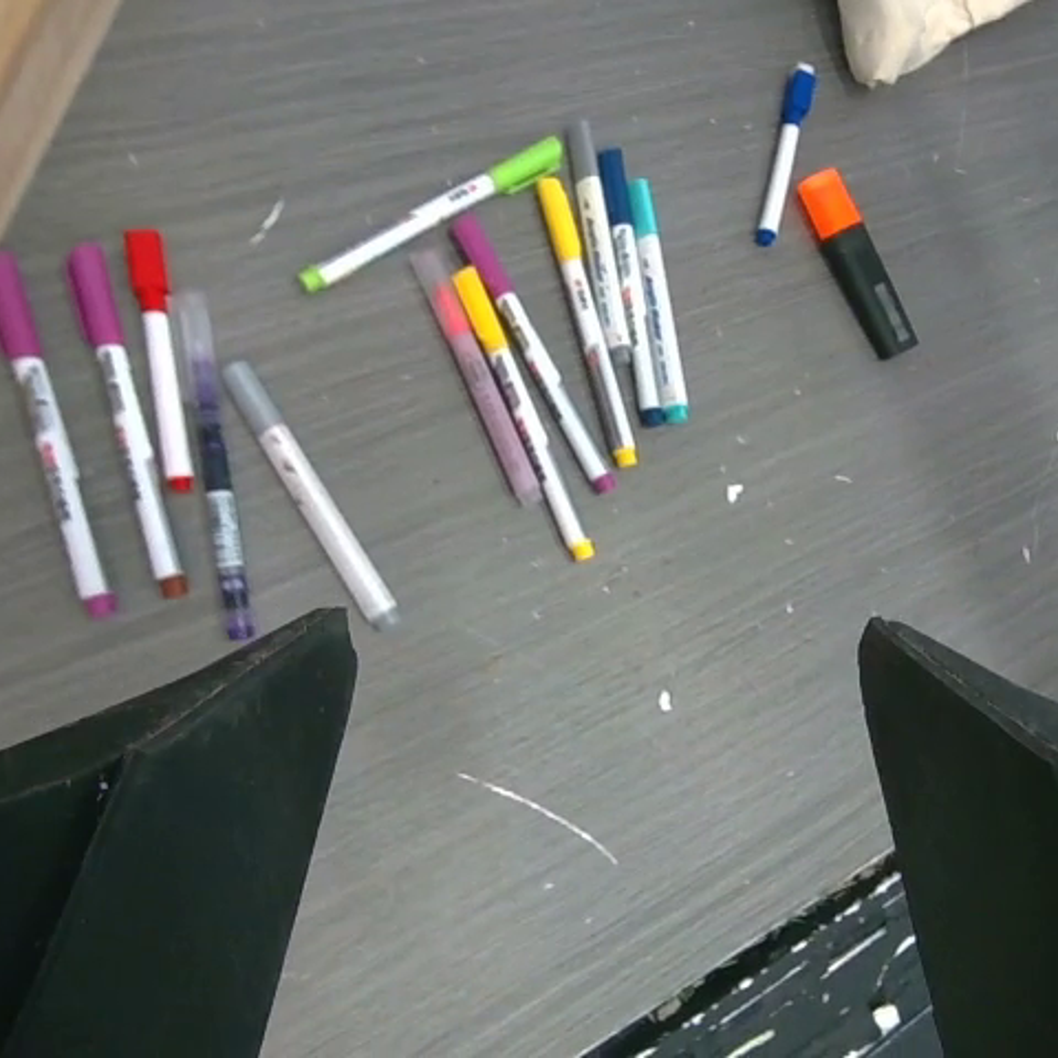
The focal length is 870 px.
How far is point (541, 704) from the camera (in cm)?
37.2
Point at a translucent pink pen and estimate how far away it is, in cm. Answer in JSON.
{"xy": [433, 276], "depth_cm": 38.0}
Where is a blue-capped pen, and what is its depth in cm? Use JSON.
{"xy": [801, 87], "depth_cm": 46.7}
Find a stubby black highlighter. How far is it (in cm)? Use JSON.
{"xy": [854, 263], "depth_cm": 45.6}
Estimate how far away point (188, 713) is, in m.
0.095
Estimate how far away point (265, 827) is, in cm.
11.2
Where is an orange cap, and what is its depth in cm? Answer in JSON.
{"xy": [829, 208], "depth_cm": 45.6}
